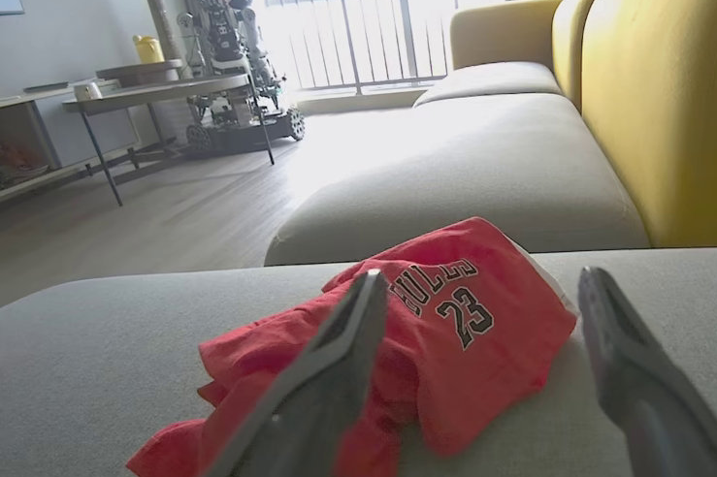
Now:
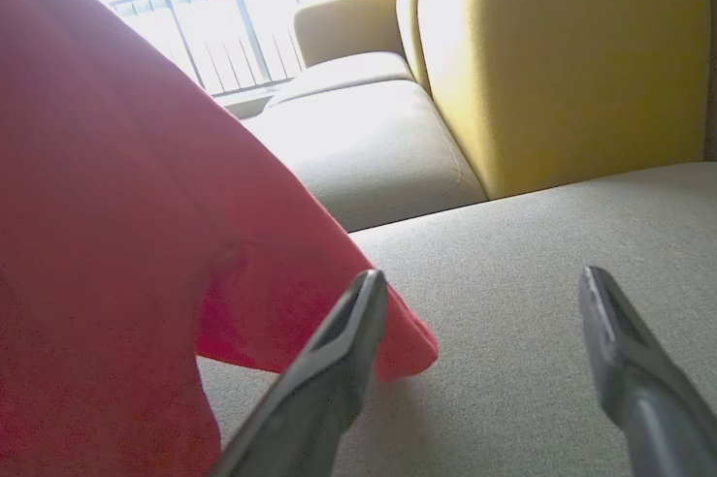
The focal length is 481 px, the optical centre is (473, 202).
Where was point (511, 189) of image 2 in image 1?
[687, 238]
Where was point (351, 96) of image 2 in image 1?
[502, 104]
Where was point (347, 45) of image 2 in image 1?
[498, 51]
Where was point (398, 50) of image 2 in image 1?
[547, 63]
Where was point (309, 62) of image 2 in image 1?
[458, 63]
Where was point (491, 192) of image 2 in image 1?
[658, 234]
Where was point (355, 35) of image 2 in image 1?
[507, 42]
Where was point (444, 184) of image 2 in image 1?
[609, 216]
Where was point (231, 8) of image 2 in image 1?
[394, 4]
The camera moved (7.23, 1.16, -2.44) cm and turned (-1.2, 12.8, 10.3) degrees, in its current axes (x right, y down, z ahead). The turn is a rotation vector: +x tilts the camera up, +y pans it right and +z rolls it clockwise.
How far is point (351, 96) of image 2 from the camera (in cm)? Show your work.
In image 1: (502, 104)
Lens distortion: small
Without the rotation = (502, 104) rotated by (1.2, -12.8, -10.3) degrees = (375, 98)
Disparity in x = 375 - 351 = 24 px
Pixels from centre = 375 - 473 = -98 px
Depth = (focal length * move right - pixels from centre * move ahead) / disparity = (481 * 7.23 - (-98) * (-2.44)) / 24 = (3477.63 - 239.12) / 24 = 3238.51 / 24 = 134.9 cm
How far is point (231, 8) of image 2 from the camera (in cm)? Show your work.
In image 1: (394, 4)
Lens distortion: small
Without the rotation = (394, 4) rotated by (1.2, -12.8, -10.3) degrees = (237, 6)
Disparity in x = 237 - 231 = 6 px, too small to triangulate
Depth by eye ≈ 300.9 cm
